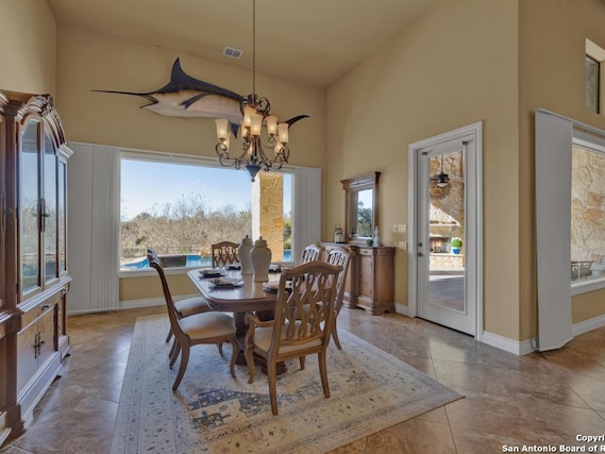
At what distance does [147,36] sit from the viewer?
446 centimetres

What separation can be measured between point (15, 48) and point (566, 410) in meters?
5.55

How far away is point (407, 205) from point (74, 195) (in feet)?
15.2

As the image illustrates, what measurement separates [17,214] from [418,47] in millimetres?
4614

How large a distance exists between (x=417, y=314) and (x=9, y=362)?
13.2ft

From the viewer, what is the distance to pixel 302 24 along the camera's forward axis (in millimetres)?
4199

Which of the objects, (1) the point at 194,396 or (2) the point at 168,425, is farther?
(1) the point at 194,396

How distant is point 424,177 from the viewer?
403 centimetres

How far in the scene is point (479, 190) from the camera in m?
3.24

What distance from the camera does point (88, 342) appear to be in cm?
322

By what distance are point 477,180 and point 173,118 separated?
4.46m

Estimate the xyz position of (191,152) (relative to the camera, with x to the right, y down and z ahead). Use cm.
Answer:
(-181, -122, 496)

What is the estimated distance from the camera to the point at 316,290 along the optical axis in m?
2.14

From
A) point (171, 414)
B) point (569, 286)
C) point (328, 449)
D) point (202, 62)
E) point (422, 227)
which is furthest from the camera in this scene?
point (202, 62)

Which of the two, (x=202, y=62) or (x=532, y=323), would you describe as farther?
(x=202, y=62)

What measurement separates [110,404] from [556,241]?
4.21 metres

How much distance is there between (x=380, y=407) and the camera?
6.66 feet

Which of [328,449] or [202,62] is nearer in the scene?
[328,449]

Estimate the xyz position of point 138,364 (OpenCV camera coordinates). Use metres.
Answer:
(-1.47, 1.23, 2.72)

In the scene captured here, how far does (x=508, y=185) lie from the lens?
2977 mm

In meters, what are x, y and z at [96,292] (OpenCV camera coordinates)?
(-2.95, 0.94, 4.34)

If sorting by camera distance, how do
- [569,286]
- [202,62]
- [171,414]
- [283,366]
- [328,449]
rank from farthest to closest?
[202,62]
[569,286]
[283,366]
[171,414]
[328,449]

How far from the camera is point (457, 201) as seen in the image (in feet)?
11.9
